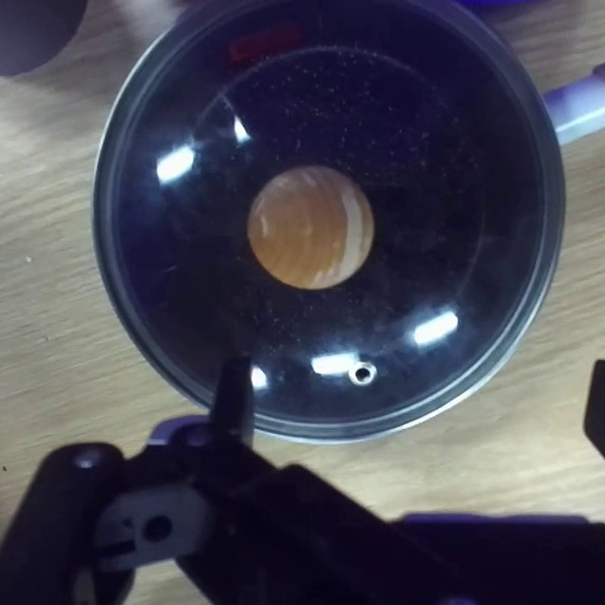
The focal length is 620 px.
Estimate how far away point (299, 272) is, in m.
0.178
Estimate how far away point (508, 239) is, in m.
0.219
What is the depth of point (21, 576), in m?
0.081
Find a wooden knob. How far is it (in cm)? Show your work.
Position in the image: (312, 217)
Endpoints: (267, 271), (355, 183)
Size in pixels = sqrt((355 - 267)^2 + (271 - 183)^2) = 124 px
Actual size ≈ 3.5 cm
Distance from the camera = focal length * actual size / size in pixels = 620 * 3.5 / 124 = 17.5 cm
